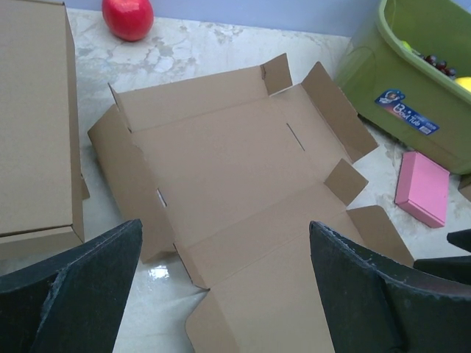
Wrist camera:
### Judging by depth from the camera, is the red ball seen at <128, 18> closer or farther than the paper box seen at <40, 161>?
farther

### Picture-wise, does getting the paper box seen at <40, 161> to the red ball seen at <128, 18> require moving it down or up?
up

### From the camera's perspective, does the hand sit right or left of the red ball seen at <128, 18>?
right

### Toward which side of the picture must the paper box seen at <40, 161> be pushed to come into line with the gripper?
right

